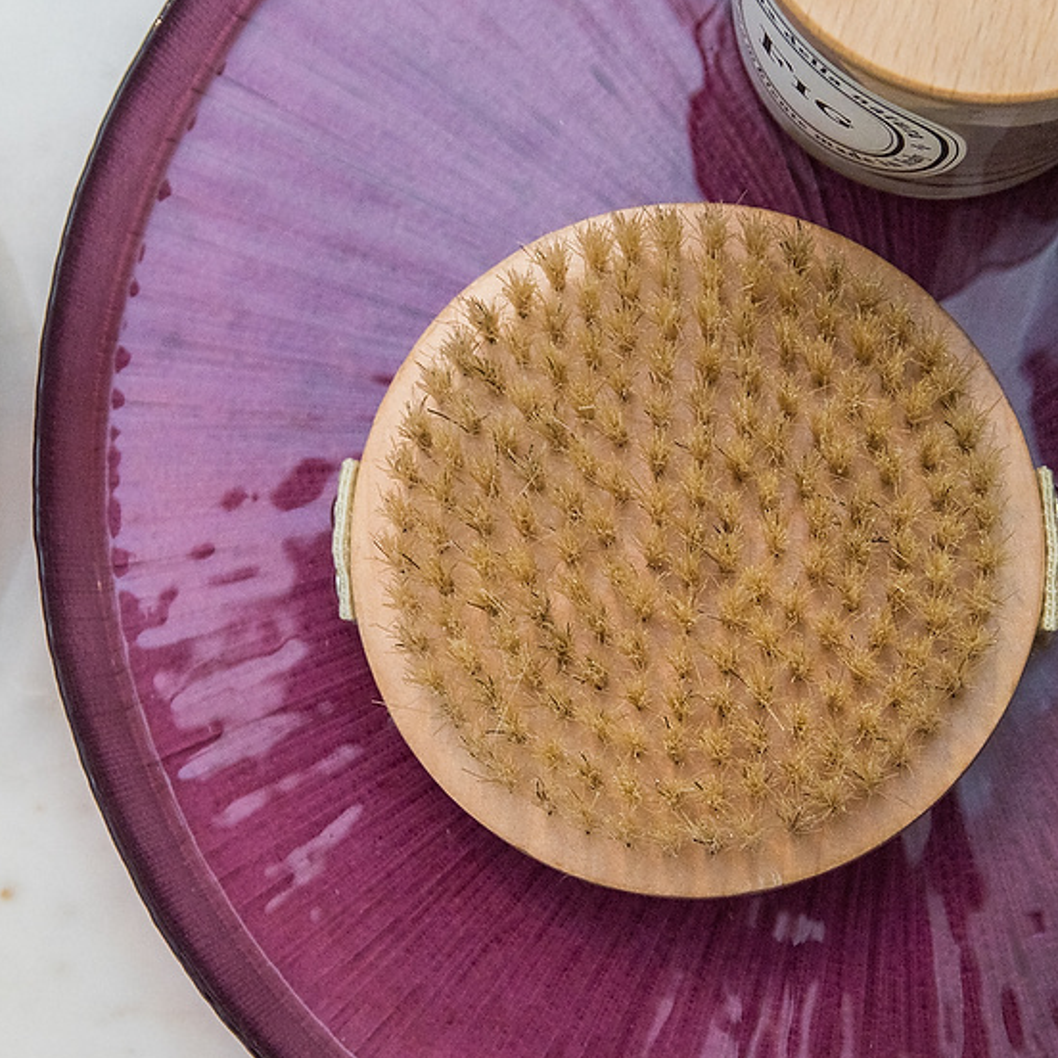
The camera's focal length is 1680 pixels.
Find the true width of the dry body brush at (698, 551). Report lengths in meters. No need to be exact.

0.12 meters

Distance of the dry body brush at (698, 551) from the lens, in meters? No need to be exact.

0.29 meters

